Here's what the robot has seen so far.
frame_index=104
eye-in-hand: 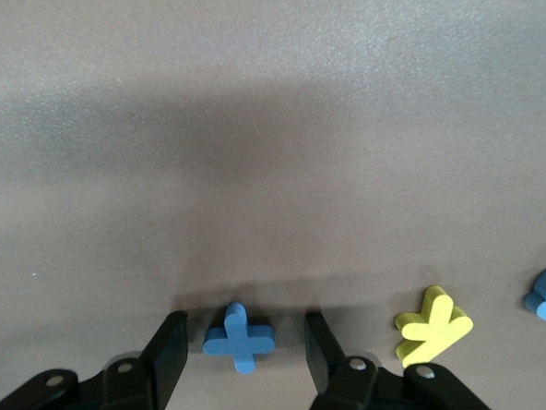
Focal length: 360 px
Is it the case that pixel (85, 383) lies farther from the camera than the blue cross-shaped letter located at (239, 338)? No.
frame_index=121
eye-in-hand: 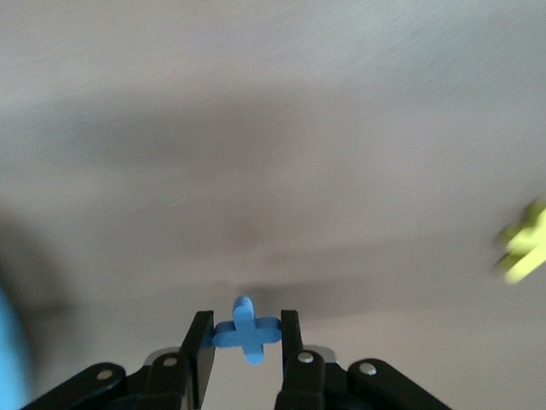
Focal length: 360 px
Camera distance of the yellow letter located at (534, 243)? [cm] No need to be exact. 16
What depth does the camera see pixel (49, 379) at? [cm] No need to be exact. 20
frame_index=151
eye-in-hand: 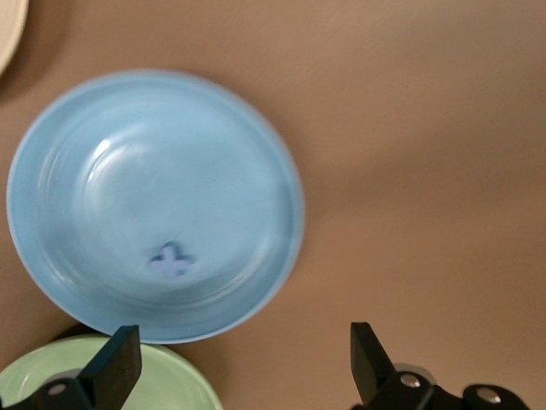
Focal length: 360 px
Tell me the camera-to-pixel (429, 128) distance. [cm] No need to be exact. 27
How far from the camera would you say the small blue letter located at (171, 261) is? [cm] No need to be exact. 27
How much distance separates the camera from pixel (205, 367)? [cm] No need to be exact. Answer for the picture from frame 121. 14
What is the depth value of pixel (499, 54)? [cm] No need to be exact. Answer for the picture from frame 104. 12
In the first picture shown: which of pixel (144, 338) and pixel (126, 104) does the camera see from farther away pixel (144, 338)
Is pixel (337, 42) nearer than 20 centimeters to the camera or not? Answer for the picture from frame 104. Yes.
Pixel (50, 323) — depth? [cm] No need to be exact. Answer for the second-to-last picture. 19
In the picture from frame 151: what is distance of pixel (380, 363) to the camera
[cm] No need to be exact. 12
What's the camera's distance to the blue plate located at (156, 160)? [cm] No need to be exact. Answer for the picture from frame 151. 25
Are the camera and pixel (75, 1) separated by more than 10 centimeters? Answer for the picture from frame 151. Yes.
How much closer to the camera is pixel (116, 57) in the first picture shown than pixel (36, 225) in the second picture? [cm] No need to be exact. 5
